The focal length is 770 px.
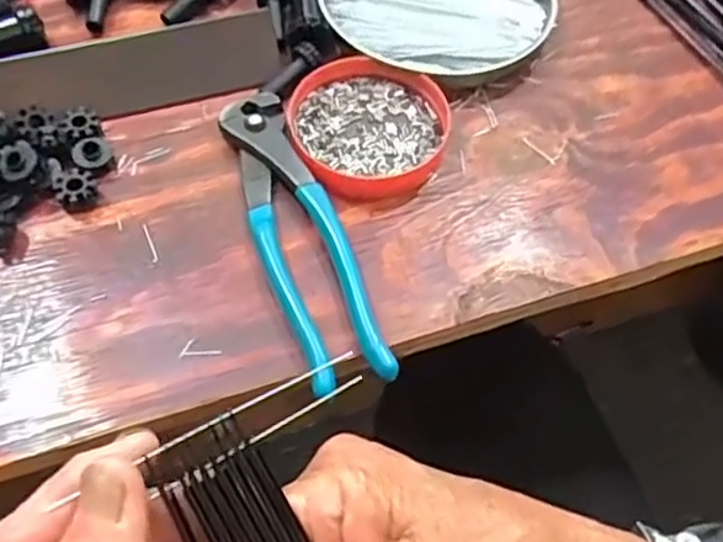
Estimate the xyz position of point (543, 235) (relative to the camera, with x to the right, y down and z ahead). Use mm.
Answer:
(89, -17, 375)

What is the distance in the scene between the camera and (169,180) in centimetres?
37.9

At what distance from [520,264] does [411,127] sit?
9.4cm

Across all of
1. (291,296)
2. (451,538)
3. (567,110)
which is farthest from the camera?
(567,110)

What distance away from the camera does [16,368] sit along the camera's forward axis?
0.326 m

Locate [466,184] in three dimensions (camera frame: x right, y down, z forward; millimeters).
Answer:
(53, -44, 388)

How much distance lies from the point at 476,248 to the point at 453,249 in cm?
1.1

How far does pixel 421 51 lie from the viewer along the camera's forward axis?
1.386 feet

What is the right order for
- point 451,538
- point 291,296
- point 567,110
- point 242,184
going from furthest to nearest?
point 567,110 → point 242,184 → point 291,296 → point 451,538

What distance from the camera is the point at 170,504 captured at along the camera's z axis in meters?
0.222

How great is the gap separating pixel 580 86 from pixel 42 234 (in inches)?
11.52

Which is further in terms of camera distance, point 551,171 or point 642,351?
point 642,351

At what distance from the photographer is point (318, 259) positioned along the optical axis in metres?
0.360

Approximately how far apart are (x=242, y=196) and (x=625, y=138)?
0.667 ft

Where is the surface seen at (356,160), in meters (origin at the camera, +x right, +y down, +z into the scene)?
(-0.002, -0.055, 0.385)

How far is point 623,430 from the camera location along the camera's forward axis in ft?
3.870

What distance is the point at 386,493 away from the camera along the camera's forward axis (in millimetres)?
236

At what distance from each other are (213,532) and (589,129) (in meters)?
0.289

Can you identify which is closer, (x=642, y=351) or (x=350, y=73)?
(x=350, y=73)

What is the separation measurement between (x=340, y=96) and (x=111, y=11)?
0.147 m

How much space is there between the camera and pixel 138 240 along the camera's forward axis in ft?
1.186

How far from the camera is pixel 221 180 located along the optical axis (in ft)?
1.242

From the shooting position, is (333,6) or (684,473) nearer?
(333,6)
